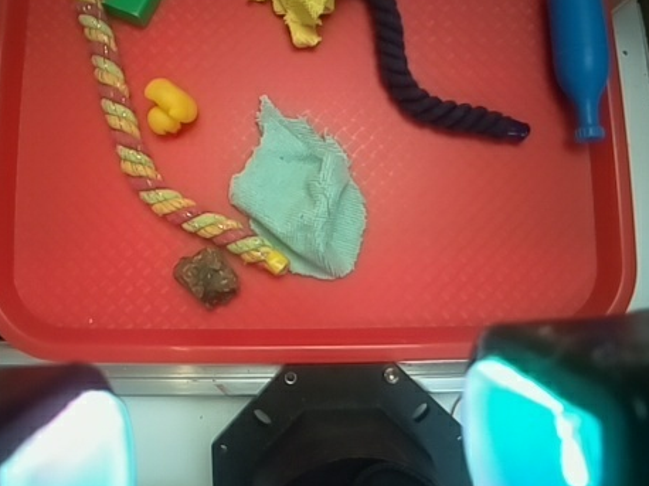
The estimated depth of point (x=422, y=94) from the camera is 30 centimetres.
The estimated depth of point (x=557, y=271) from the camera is 31 centimetres.
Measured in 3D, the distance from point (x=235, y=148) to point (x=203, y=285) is 9 centimetres.
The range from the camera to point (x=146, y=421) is 30 centimetres.
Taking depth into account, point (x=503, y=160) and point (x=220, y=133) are 19 centimetres apart.
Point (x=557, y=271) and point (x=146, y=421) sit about 29 centimetres from each other.
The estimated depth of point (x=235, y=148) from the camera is 30 centimetres.
